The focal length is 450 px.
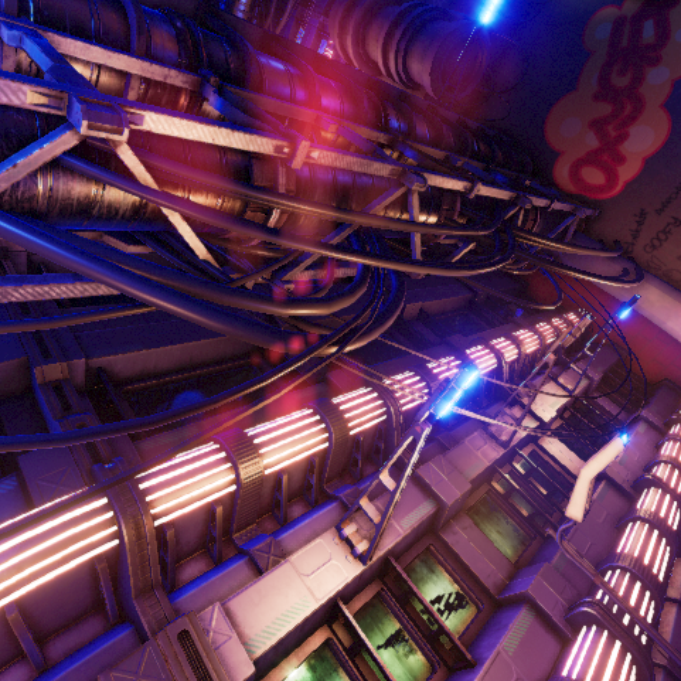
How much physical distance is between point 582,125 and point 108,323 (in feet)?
59.2

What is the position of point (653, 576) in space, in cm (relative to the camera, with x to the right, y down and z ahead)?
(493, 374, 797)

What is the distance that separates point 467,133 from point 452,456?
9.34 m

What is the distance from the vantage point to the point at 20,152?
335 centimetres

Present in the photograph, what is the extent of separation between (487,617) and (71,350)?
7.51 metres

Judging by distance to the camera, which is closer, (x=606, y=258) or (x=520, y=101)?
(x=606, y=258)

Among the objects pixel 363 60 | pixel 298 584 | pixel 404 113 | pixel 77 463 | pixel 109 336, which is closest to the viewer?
pixel 77 463

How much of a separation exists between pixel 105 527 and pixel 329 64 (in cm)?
1025

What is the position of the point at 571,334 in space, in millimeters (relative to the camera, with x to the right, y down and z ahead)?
(4235, -144, 8903)

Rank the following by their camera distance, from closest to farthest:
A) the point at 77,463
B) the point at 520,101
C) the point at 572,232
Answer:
the point at 77,463 < the point at 572,232 < the point at 520,101

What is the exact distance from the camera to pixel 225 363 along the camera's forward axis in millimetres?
8988

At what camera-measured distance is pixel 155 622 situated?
4.69 m

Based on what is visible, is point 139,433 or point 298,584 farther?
point 139,433

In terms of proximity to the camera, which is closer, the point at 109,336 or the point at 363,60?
the point at 109,336

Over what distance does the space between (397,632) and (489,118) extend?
19.3m

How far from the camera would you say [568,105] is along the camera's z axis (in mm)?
17566

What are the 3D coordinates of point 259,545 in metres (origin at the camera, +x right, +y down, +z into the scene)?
(-1.10, 2.69, 6.04)

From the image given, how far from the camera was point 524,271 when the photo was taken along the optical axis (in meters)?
11.8

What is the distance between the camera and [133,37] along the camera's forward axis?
5.60m

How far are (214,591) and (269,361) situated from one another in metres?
4.93

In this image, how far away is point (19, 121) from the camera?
11.8 feet

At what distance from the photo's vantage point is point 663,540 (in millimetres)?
9104

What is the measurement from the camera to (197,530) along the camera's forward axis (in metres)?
5.67
